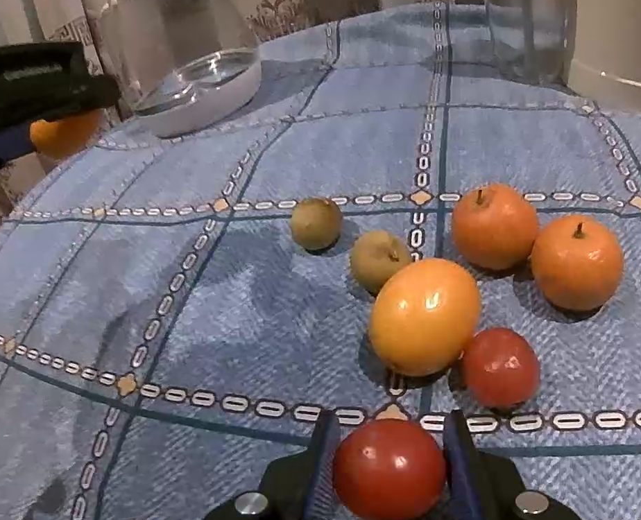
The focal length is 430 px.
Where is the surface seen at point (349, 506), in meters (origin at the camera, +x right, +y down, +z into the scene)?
(0.006, 0.064, 0.097)

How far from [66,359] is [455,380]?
0.21 m

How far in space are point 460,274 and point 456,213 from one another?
45mm

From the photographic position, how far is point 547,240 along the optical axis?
150mm

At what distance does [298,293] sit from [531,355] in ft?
0.36

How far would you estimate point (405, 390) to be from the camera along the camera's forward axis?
149mm

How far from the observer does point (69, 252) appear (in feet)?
0.94

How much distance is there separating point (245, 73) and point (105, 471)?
0.39m

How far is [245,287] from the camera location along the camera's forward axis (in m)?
0.21

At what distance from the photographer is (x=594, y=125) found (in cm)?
25.0

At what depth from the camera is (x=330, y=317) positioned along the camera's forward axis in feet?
0.60

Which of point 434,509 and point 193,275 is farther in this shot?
point 193,275

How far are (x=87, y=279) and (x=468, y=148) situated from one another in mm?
264

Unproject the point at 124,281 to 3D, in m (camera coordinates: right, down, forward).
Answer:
(-0.122, 0.010, 0.246)

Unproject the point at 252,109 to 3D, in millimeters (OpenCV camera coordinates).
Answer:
(-72, -153, 414)

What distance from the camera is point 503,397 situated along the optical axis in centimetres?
12.2

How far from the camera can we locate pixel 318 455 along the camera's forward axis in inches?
3.55

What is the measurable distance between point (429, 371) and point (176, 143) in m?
0.35

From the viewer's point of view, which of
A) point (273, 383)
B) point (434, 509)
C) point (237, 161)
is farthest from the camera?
point (237, 161)

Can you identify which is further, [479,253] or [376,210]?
[376,210]

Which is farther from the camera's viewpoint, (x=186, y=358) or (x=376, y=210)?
(x=376, y=210)

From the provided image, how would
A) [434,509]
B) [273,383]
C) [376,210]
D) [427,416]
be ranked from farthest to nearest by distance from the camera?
1. [376,210]
2. [273,383]
3. [427,416]
4. [434,509]

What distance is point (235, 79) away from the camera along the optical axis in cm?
41.2
